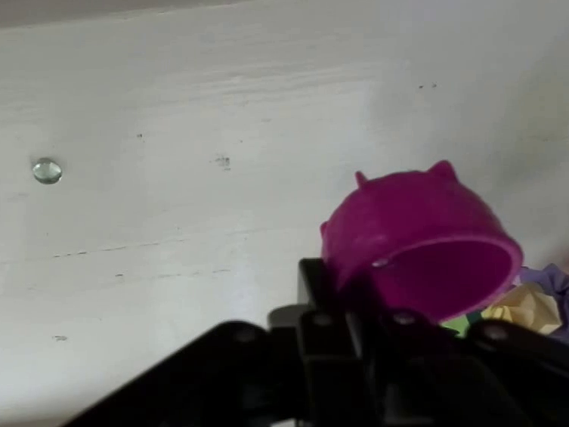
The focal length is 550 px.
the surface at (504, 405) distance from viewpoint: 94mm
more remote of the surface at (338, 18) and the small magenta-pink rounded bowl at (409, 221): the surface at (338, 18)
Euclidean distance the small magenta-pink rounded bowl at (409, 221) to the surface at (146, 332): 396mm
distance from camera to the surface at (7, 410): 536mm
the surface at (126, 201) range from camera: 406mm
